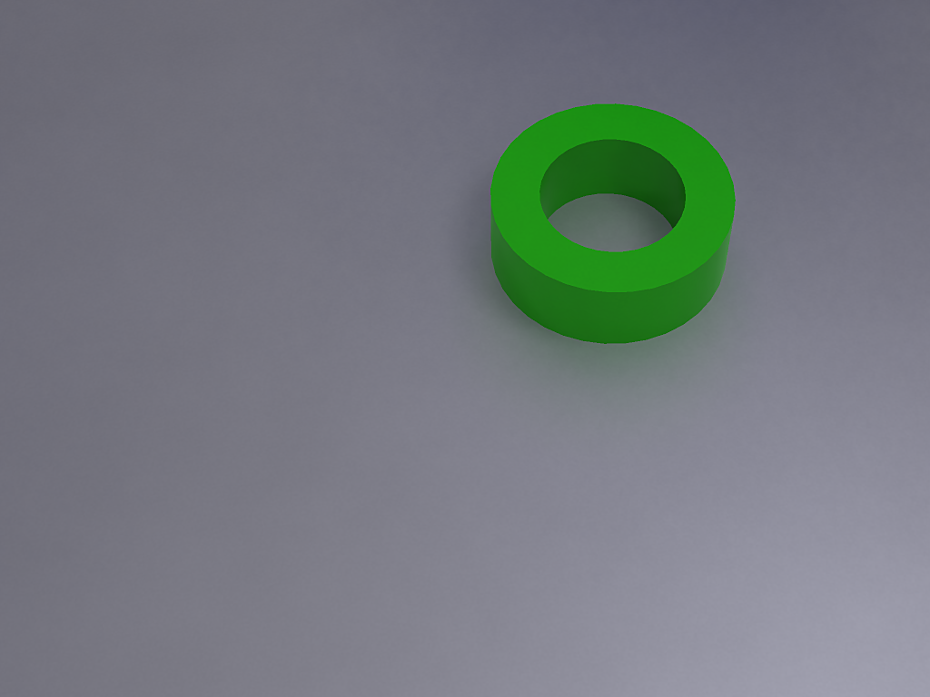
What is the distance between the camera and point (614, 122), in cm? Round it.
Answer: 39 centimeters
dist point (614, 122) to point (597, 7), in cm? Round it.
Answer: 6 centimeters
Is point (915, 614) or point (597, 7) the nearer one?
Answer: Point (915, 614)
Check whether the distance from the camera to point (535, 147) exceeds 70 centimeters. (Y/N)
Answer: N
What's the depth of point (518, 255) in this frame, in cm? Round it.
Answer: 37 centimeters
